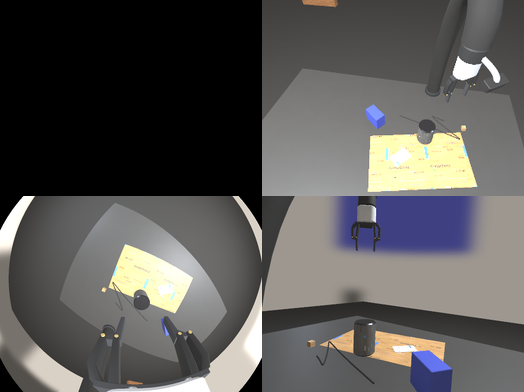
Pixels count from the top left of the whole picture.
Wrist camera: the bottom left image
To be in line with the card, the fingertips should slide 6.4 inches to the right.
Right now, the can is 10.4 inches from the gripper tips.
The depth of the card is 19.3 inches.
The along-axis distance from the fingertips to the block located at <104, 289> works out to 13.7 inches.
